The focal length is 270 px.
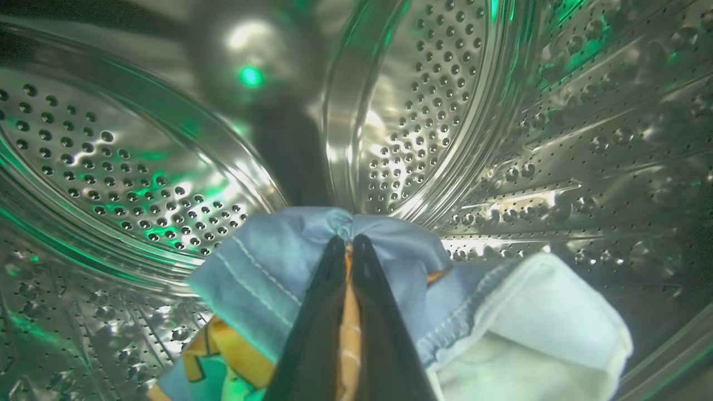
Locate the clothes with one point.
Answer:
(267, 273)

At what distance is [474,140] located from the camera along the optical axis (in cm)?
28.1

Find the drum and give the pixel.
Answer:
[445, 112]
